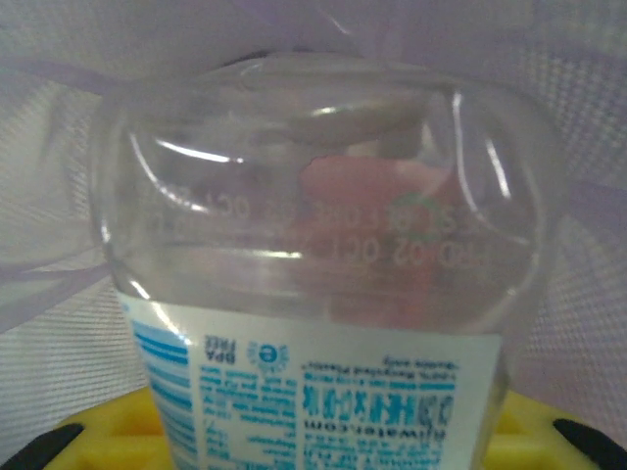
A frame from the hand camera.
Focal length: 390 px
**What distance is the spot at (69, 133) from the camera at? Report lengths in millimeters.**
276

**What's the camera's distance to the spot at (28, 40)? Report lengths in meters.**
0.260

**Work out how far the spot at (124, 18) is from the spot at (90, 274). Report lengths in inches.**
7.6

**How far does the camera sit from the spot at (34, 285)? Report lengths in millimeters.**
321

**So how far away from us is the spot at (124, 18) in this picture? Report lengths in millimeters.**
246

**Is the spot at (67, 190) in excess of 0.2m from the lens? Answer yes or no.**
yes

